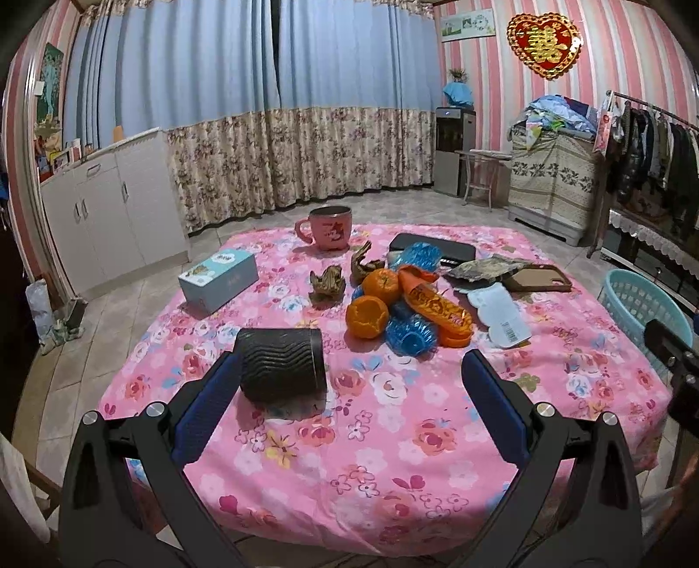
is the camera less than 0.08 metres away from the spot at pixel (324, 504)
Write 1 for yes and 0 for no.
0

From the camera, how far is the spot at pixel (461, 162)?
around 2.56 metres

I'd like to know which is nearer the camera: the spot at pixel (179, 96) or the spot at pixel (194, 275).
the spot at pixel (194, 275)

